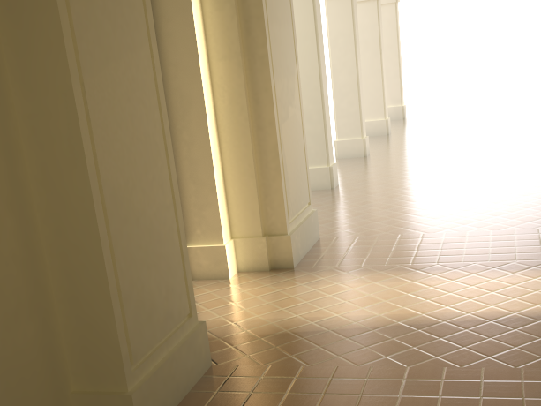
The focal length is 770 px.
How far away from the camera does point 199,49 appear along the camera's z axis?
29.7 ft

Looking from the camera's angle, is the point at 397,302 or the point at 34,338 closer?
the point at 34,338

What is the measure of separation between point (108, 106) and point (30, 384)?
6.46ft

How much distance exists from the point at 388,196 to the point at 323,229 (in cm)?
233

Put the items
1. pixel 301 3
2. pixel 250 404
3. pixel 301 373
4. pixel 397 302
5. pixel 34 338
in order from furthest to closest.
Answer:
pixel 301 3 > pixel 397 302 > pixel 301 373 > pixel 250 404 > pixel 34 338

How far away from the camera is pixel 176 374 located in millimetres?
6090

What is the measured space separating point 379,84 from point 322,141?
7.69m

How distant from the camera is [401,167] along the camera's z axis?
16258 millimetres

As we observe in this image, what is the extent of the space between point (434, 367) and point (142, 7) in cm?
365

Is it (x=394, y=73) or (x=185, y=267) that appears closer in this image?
(x=185, y=267)

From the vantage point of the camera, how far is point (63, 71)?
5000 mm

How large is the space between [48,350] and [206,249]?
4.30m

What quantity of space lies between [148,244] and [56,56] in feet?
5.18

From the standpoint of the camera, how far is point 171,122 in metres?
9.30

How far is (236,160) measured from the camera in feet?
31.1

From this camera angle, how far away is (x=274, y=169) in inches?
374

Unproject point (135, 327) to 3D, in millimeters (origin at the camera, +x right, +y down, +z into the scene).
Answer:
(-988, 912, 5574)

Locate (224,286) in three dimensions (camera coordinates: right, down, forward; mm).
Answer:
(-550, 1000, 9202)

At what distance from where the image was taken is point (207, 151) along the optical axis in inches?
364

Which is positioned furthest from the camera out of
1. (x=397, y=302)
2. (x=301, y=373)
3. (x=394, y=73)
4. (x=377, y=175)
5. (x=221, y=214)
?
(x=394, y=73)

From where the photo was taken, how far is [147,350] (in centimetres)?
574

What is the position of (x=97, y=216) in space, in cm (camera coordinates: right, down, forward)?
(-116, 9, 517)

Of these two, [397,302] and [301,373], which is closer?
[301,373]
